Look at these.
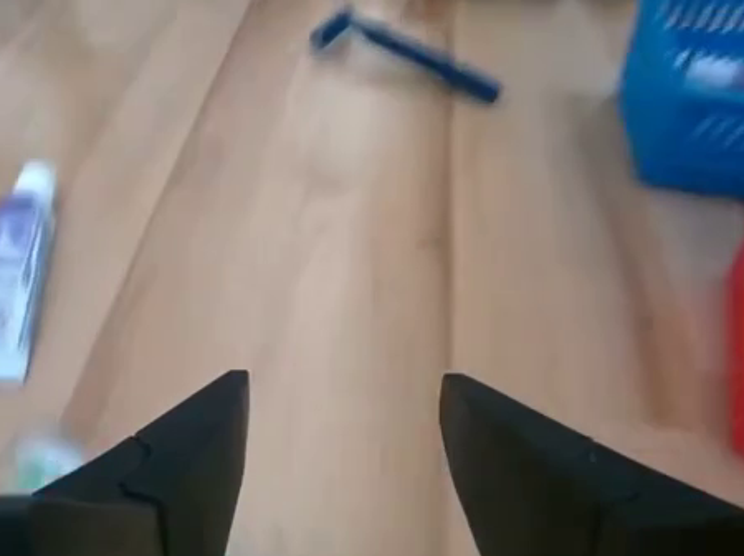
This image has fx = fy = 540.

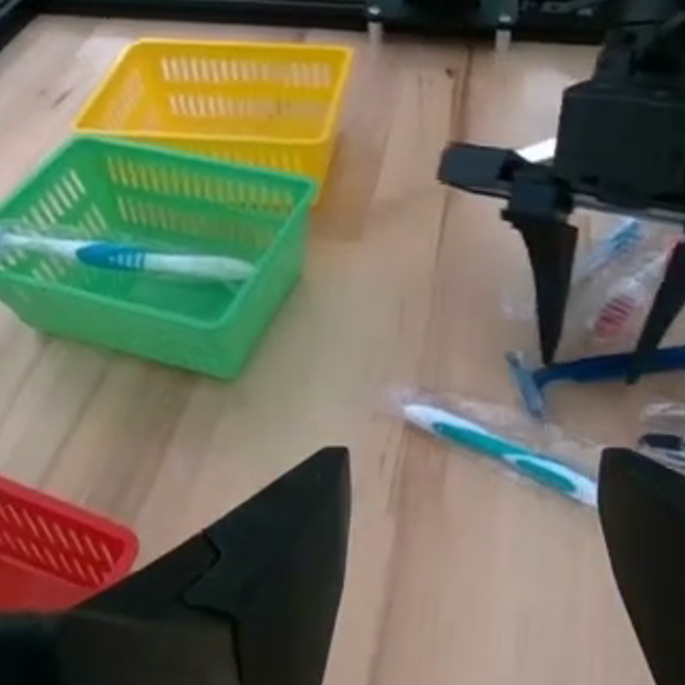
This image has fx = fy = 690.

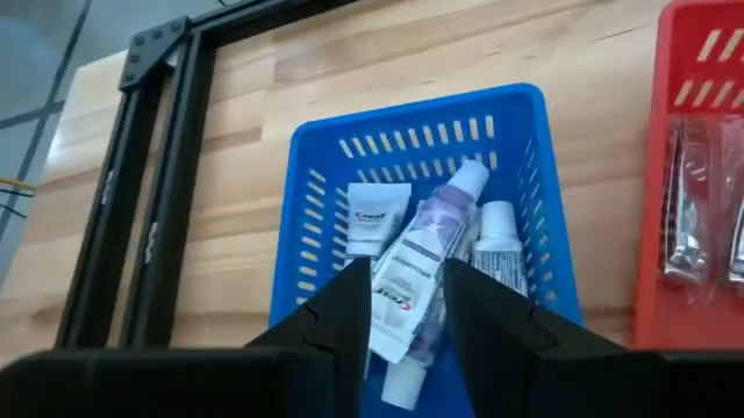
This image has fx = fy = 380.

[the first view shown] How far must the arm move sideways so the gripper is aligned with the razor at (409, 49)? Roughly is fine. I'd say 49mm right.
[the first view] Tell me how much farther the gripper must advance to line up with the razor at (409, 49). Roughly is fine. The razor at (409, 49): 242mm.
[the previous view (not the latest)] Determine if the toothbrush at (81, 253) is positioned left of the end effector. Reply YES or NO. YES
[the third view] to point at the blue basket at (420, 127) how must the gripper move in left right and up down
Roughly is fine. Correction is 10mm right and 33mm up.
